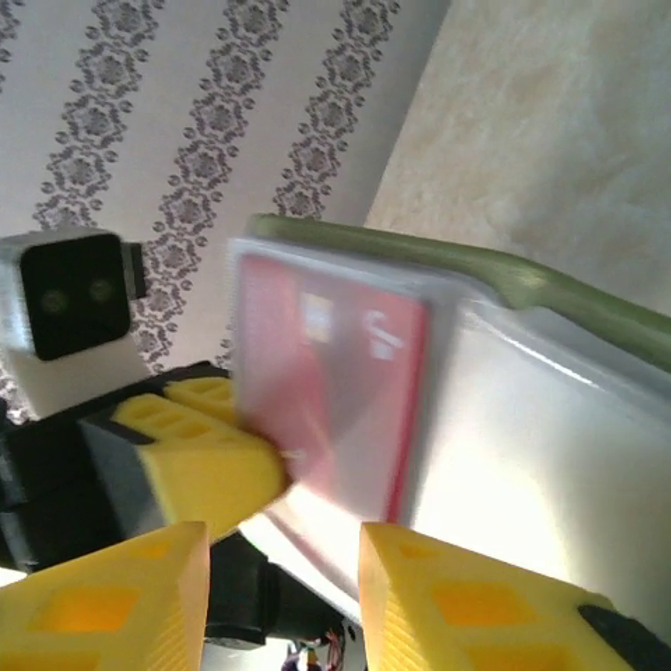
sideways alignment to the red credit card ... 1.1cm right
the red credit card ahead of fingertips along the gripper's pointing direction ... 4.3cm
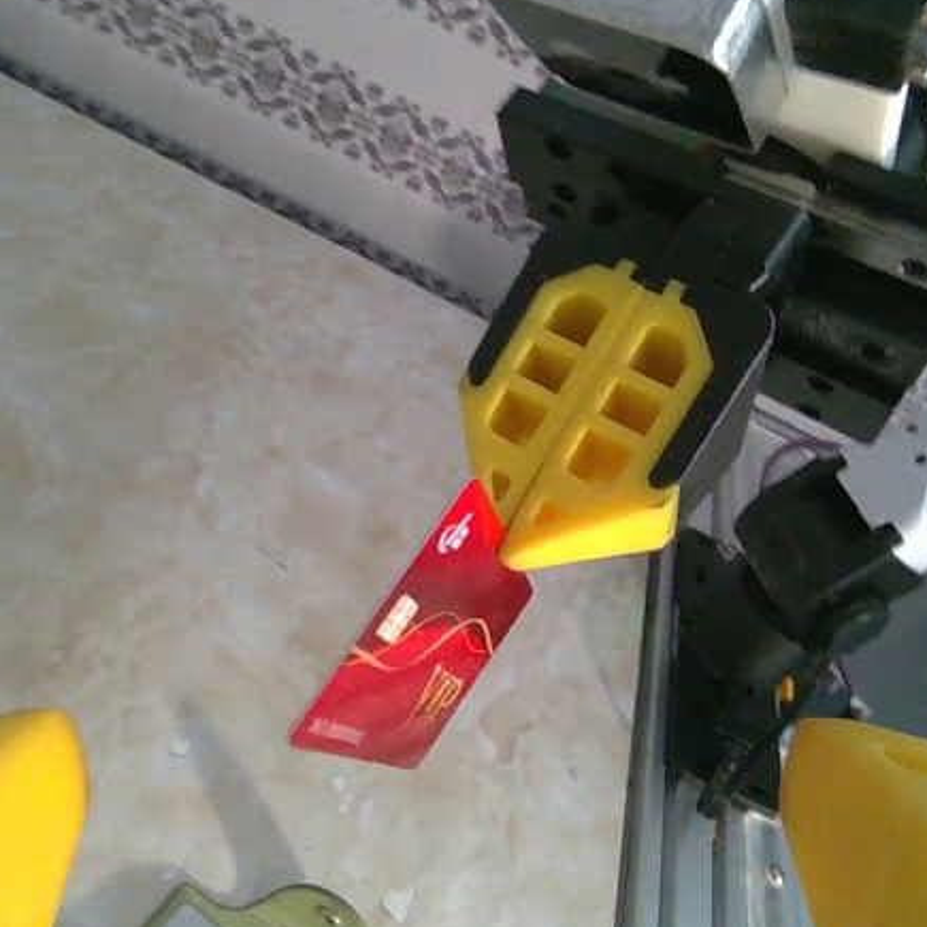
sideways alignment to the red credit card ... 0.4cm right
the red credit card ahead of fingertips along the gripper's pointing direction ... 6.7cm
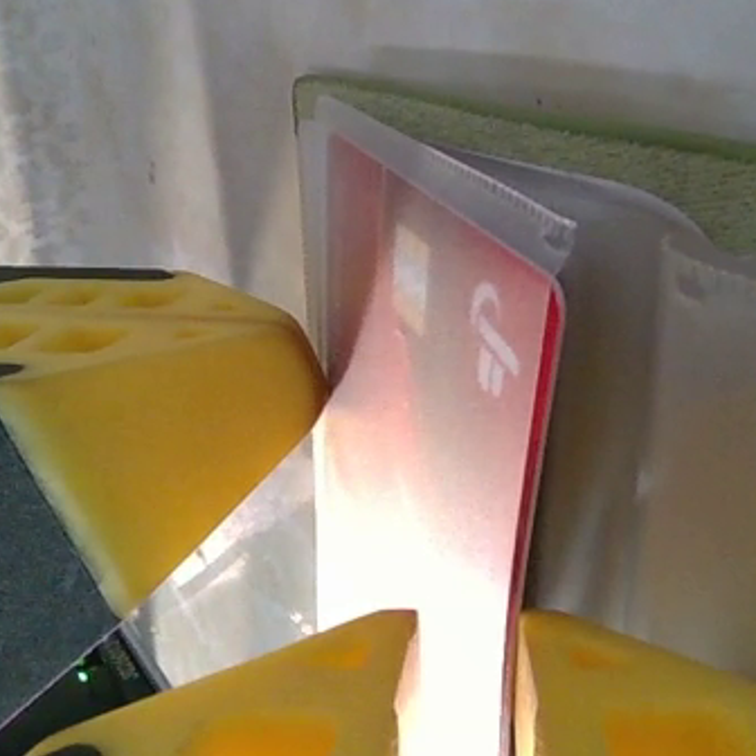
sideways alignment to the red credit card ... 0.3cm left
the red credit card ahead of fingertips along the gripper's pointing direction ... 3.1cm
